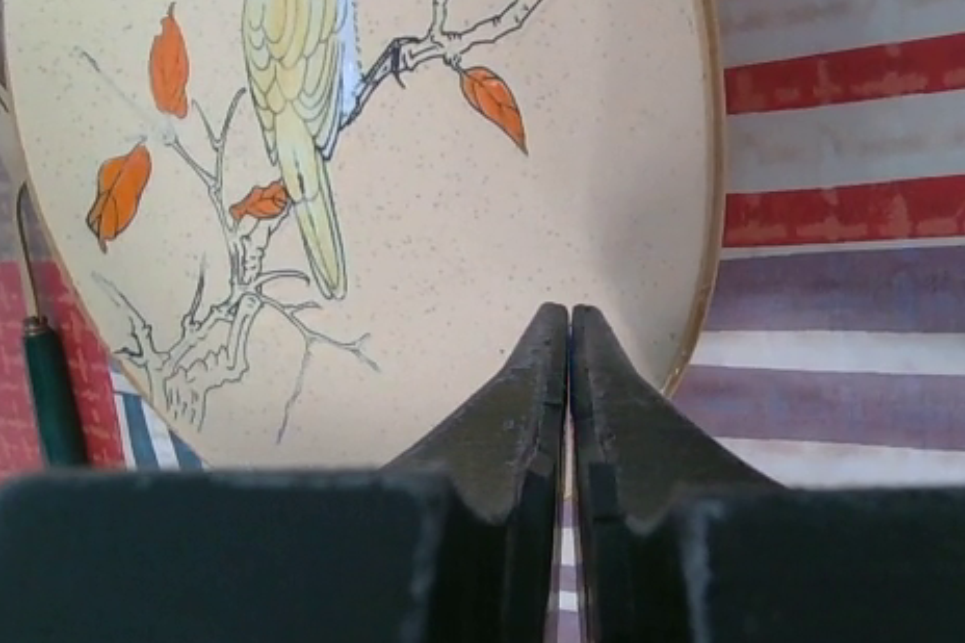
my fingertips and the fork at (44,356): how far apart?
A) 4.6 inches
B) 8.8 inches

B) 8.8 inches

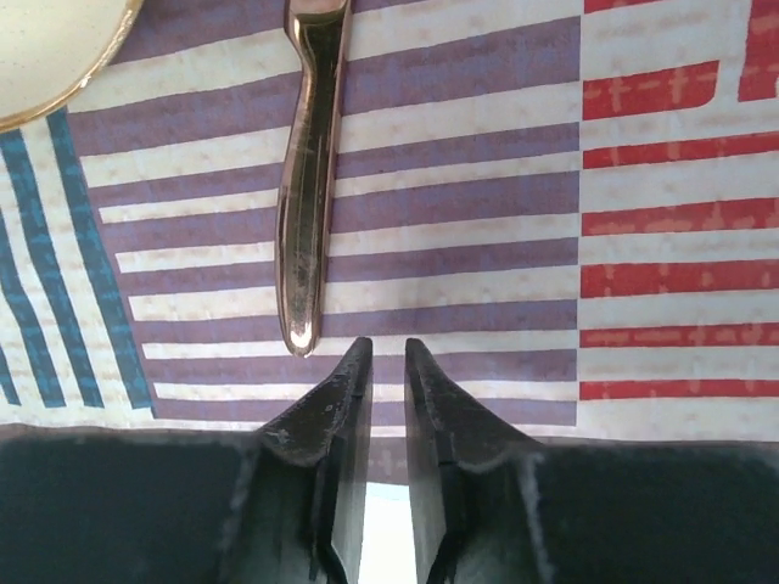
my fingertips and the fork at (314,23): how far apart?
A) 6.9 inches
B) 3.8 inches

B) 3.8 inches

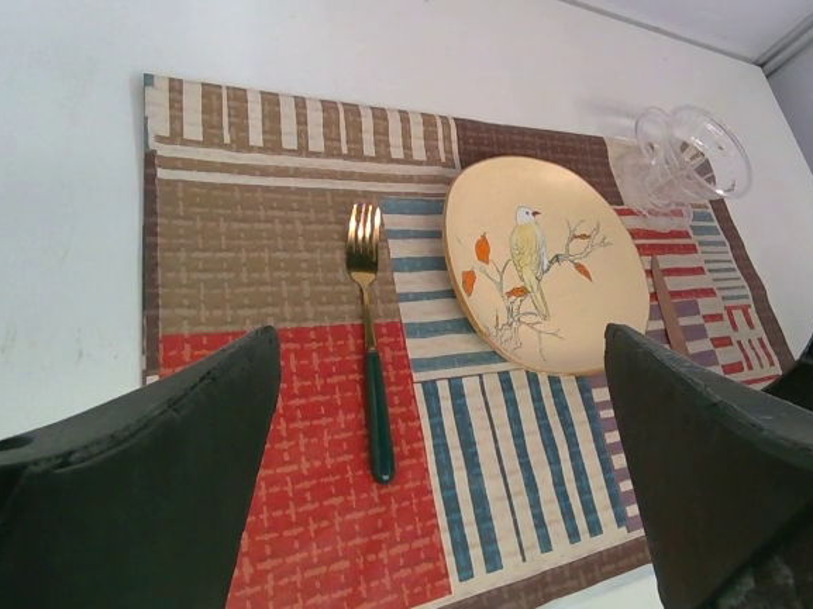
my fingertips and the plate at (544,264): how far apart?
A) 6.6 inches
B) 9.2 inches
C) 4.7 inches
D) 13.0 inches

D) 13.0 inches

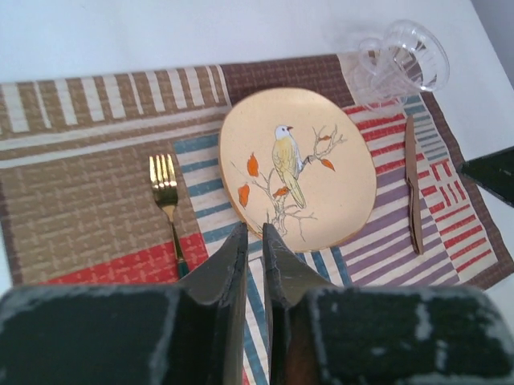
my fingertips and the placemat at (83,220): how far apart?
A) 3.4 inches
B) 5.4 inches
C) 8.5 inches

C) 8.5 inches

